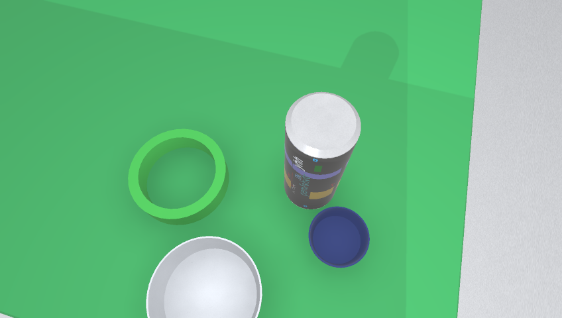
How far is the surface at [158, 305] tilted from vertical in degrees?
13°
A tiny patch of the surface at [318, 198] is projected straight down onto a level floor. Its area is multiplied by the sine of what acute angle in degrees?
0°
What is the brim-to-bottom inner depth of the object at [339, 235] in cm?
1.5 cm
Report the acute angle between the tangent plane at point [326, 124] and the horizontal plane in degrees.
0°
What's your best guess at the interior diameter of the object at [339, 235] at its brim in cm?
5.3 cm
